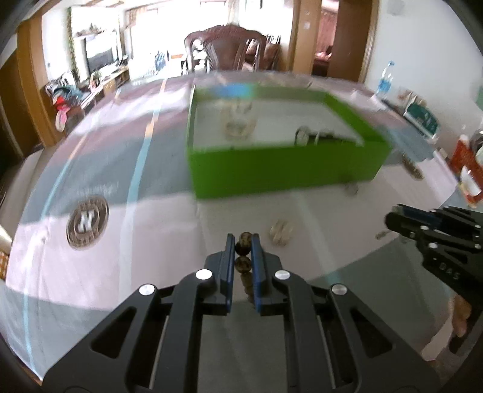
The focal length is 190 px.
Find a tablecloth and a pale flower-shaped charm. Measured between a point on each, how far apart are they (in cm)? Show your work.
Tablecloth: at (121, 169), depth ≈ 24.4 cm
Pale flower-shaped charm: at (282, 231), depth ≈ 18.5 cm
Offset across the image ≈ 24.2 cm
Depth offset = 24.4 - 18.5 = 5.9 cm
Distance = √(offset across the image² + depth offset²) = √(24.2² + 5.9²) = 24.9 cm
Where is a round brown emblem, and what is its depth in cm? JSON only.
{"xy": [87, 223], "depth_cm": 17.9}
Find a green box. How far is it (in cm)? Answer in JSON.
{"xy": [284, 169], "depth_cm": 19.6}
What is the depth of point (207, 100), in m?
0.308
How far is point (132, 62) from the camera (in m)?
3.133
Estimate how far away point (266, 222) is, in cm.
19.8
